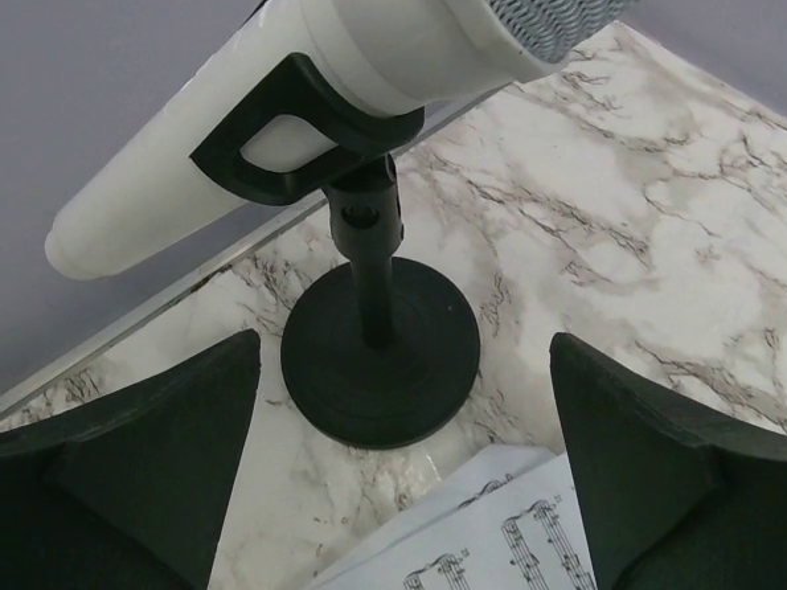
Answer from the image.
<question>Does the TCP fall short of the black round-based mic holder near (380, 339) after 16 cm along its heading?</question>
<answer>Nope</answer>
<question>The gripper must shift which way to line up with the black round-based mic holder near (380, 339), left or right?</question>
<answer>left</answer>
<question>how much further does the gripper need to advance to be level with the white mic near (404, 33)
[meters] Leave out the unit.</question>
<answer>0.008</answer>
